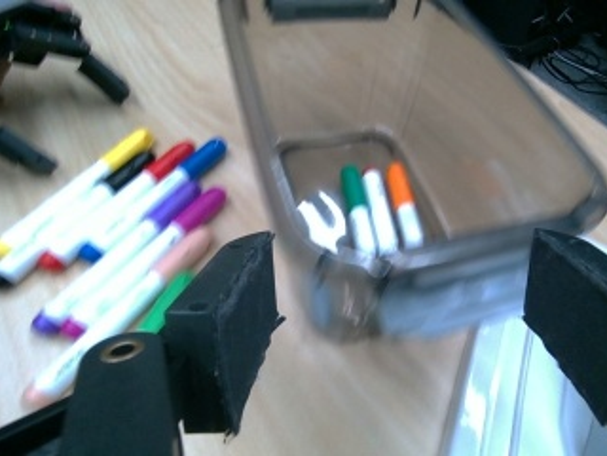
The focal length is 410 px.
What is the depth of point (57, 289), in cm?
26.1
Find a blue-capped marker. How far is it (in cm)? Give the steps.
Location: (209, 154)
Endpoints: (81, 258), (224, 142)
Apparent span = sqrt((224 - 81)^2 + (258 - 142)^2) = 184 px
True span ≈ 13.3 cm
Depth = focal length * true span / apparent span = 410 * 13.3 / 184 = 29.6 cm
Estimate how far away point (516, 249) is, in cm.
18.1
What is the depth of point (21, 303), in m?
0.252
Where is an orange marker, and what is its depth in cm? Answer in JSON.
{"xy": [403, 202], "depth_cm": 31.8}
